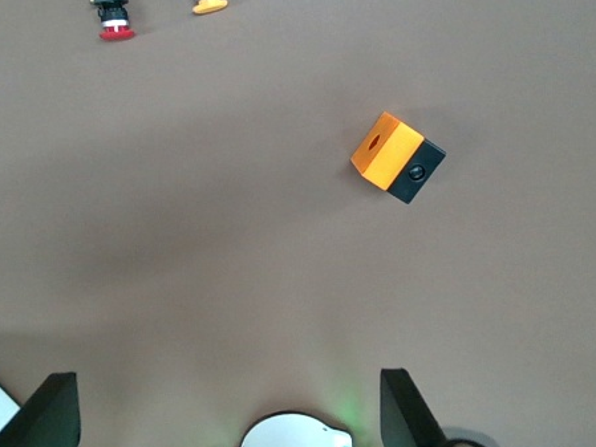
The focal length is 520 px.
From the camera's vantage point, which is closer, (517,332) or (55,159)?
(55,159)

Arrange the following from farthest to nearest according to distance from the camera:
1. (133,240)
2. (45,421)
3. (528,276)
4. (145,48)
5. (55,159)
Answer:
1. (528,276)
2. (133,240)
3. (55,159)
4. (145,48)
5. (45,421)

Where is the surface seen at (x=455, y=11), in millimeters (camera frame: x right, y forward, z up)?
(179, 582, 242)

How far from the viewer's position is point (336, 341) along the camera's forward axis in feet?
2.401

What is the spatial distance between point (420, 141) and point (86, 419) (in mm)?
609

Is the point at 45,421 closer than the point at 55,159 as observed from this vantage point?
Yes

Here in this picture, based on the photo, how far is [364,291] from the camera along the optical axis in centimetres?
70.6

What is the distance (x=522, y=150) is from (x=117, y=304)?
22.00 inches

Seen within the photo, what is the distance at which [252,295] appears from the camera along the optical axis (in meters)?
0.695

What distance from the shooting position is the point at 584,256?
713mm

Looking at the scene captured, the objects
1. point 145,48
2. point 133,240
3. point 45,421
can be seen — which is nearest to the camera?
point 45,421

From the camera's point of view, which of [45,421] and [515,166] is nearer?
[45,421]

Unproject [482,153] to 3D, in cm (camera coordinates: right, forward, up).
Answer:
(22.7, 64.8, 8.8)

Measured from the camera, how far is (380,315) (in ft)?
2.368

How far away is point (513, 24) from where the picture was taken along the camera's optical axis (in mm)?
593

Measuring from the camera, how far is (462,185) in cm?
66.1

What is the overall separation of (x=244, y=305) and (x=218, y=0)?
388 millimetres

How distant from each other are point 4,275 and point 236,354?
12.97 inches

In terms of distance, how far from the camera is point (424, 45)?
0.594 meters

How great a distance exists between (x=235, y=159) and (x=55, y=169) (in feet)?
0.731

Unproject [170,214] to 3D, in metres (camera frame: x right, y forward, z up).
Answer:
(-0.162, 0.643, 0.012)

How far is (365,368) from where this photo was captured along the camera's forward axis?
752 mm

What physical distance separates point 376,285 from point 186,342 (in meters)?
0.272
